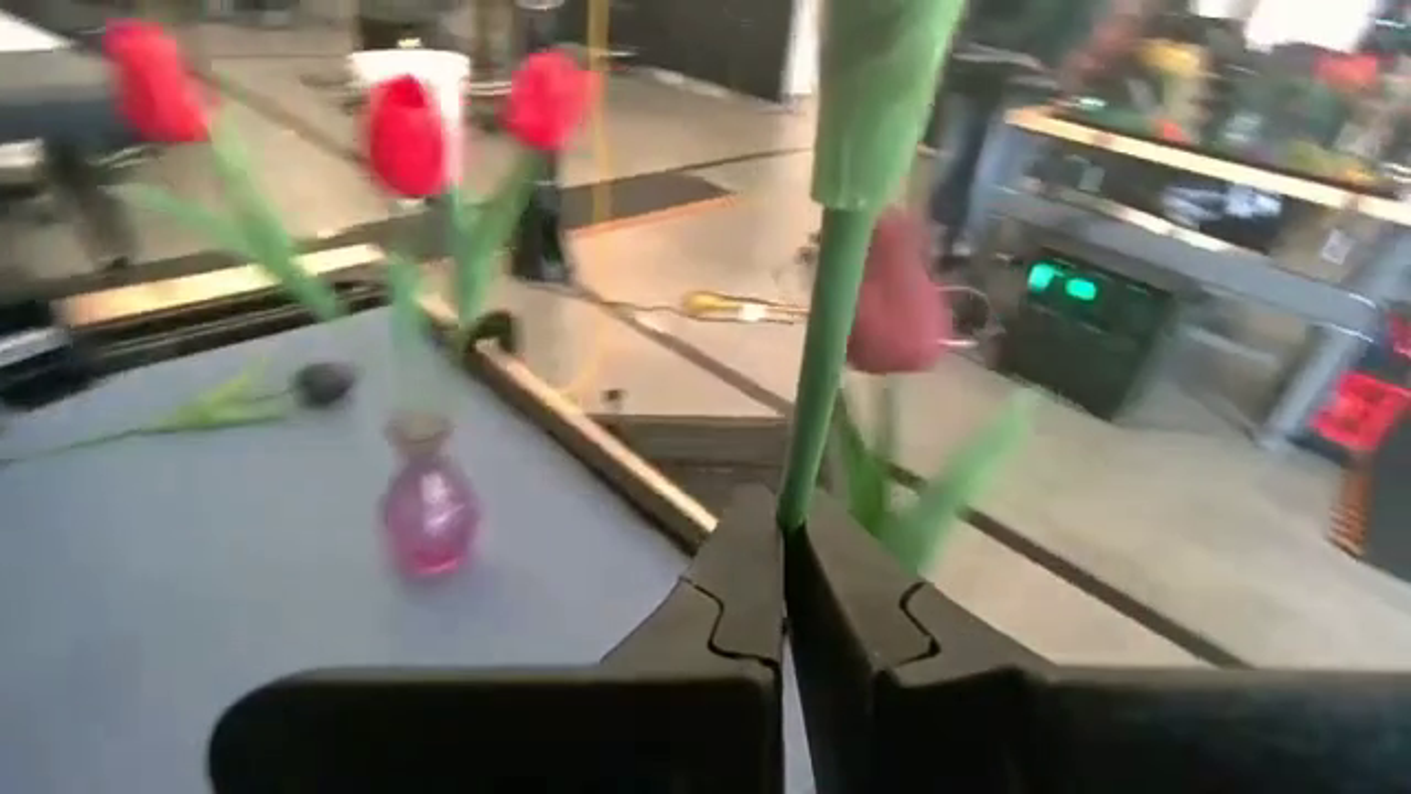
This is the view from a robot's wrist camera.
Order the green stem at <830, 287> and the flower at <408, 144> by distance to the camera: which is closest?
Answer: The green stem is closer to the camera.
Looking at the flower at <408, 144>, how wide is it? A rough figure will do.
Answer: Something like 1in.
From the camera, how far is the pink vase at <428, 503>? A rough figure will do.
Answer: Estimated at 18in.
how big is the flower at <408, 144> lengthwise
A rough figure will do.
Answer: It comes to about 2in.
